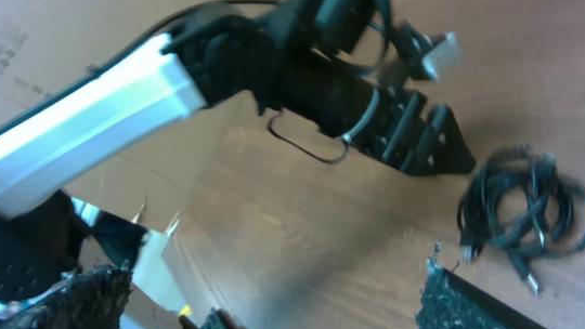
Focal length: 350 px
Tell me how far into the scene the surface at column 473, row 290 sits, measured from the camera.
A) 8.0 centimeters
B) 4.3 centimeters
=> A) 8.0 centimeters
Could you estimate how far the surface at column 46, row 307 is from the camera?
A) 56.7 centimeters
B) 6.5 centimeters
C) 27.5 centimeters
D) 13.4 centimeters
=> B) 6.5 centimeters
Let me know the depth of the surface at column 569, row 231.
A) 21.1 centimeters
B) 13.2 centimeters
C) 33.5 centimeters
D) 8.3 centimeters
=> C) 33.5 centimeters
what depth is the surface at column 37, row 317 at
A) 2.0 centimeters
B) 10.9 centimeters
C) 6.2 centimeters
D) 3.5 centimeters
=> C) 6.2 centimeters
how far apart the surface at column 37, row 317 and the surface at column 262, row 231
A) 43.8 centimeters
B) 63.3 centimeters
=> B) 63.3 centimeters
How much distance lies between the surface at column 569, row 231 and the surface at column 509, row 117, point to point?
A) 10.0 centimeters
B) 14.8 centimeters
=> B) 14.8 centimeters
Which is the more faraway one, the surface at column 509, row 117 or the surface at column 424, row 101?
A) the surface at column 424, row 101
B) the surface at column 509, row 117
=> B) the surface at column 509, row 117
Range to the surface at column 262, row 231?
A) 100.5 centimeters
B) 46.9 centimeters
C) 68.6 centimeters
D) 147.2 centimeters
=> C) 68.6 centimeters
